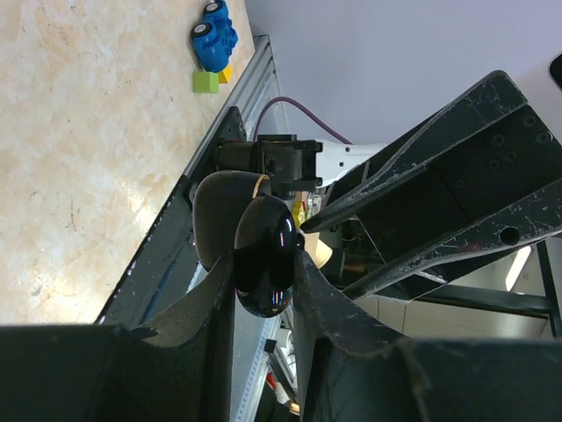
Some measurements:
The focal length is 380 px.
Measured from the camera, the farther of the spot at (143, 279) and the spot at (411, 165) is the spot at (143, 279).
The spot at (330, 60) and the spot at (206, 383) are 76 centimetres apart.
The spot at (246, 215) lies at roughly 13 centimetres from the camera.
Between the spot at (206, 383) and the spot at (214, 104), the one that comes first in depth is the spot at (206, 383).
